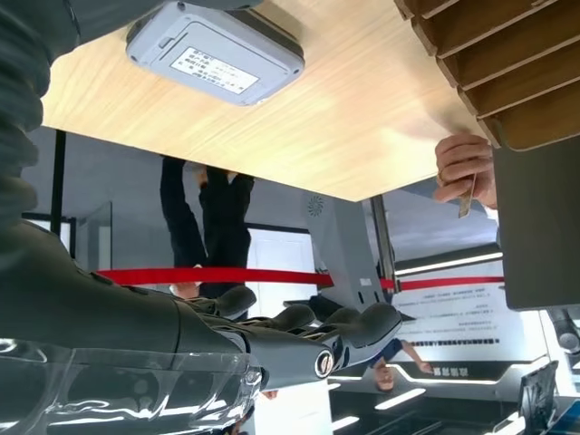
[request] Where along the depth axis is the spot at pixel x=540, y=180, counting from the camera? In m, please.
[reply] 0.285
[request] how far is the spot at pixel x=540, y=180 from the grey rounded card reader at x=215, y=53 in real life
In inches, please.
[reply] 10.3
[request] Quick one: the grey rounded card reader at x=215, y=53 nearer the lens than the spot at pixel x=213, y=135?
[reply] yes
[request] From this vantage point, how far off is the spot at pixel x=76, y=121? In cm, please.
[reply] 42.2
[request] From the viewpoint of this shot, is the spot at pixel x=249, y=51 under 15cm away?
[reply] no
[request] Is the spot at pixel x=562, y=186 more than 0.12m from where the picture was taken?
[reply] yes
